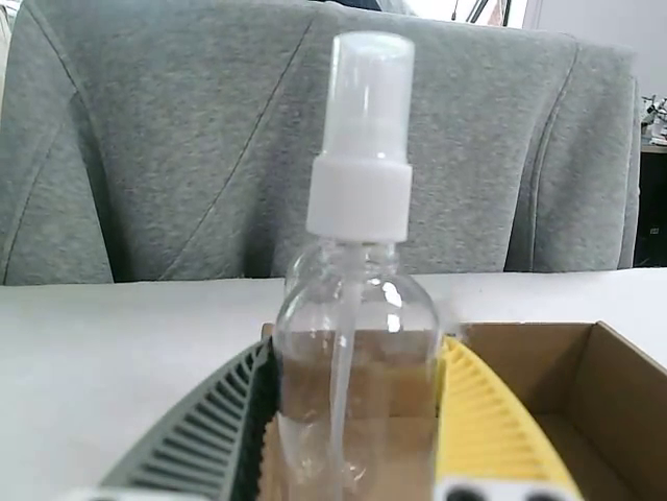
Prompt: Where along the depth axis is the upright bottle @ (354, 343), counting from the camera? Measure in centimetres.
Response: Maybe 10.4 centimetres.

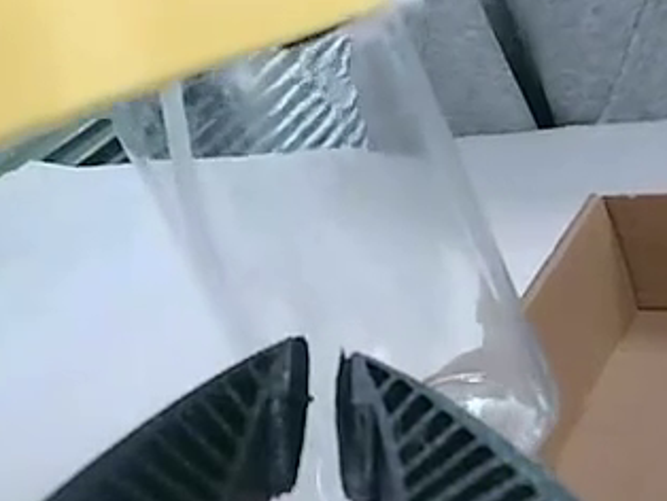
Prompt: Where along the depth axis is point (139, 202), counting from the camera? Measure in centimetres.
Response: Maybe 67.2 centimetres.

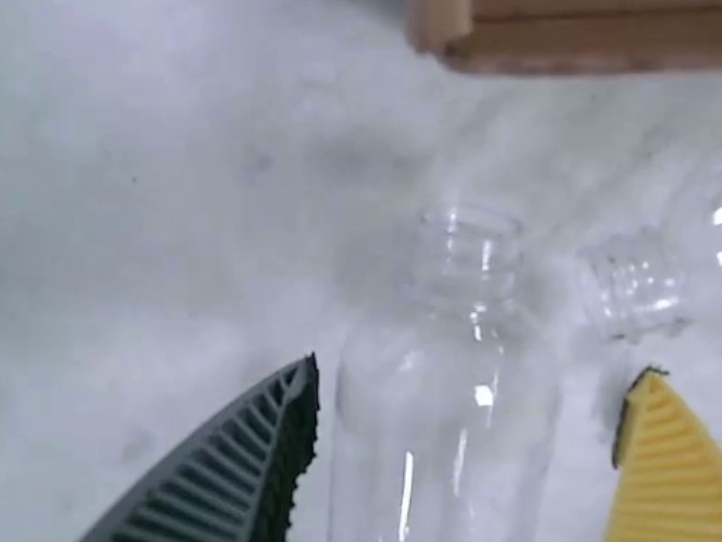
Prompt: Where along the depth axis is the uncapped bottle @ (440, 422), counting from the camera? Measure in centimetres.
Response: Maybe 13.8 centimetres.

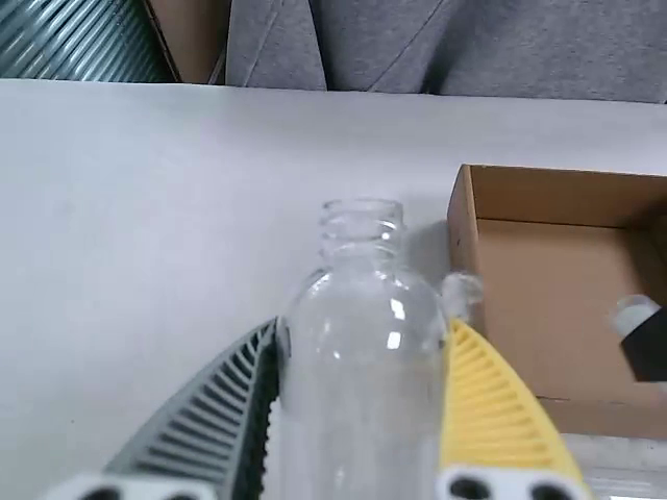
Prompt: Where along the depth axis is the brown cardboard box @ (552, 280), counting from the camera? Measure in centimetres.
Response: Maybe 32.1 centimetres.

